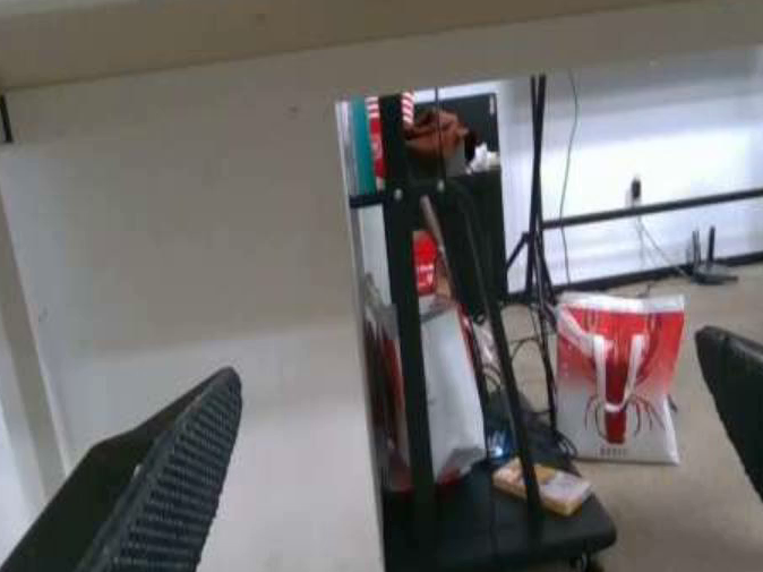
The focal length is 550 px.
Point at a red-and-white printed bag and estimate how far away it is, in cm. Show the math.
Location: (617, 342)
Opposite edges: (557, 375), (671, 379)
Size in the image = √((671 − 557)² + (379 − 375)²) = 114 px
Real size ≈ 26.7 cm
Distance = focal length × real size / size in the image = 550 × 26.7 / 114 = 128.8 cm
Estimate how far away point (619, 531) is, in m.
1.17
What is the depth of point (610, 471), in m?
1.39
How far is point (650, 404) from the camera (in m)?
1.34
